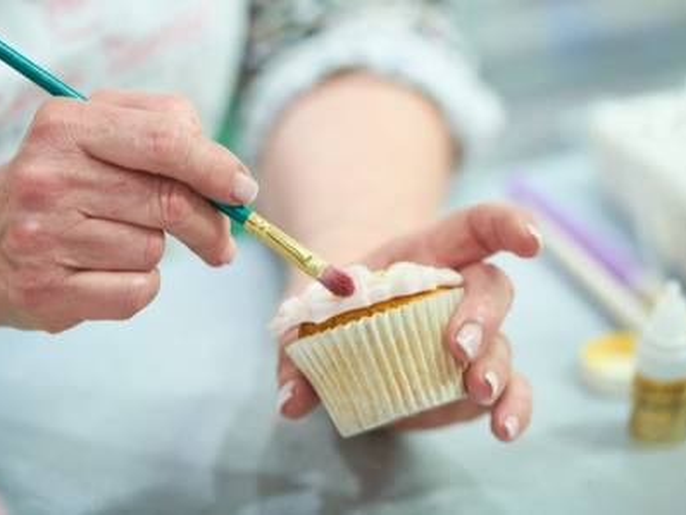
- Let's figure out how wide the yellow round object at pixel <609, 362> is.
Options: 10.6cm | 3.2cm | 1.8cm | 5.9cm
- 3.2cm
- Would you say the cupcake at pixel <378, 345> is wider than 9.9cm?
Options: Yes | No
- No
- between the purple stick at pixel <579, 235> and the yellow round object at pixel <609, 362> which is further from camera
Options: the purple stick | the yellow round object
- the purple stick
- how wide would u say the purple stick at pixel <579, 235> is
Options: 1.0cm | 2.0cm | 4.0cm | 8.0cm
- 1.0cm
- what is distance of the cupcake at pixel <378, 345> to the camera
Options: 18.6cm | 36.9cm
- 36.9cm
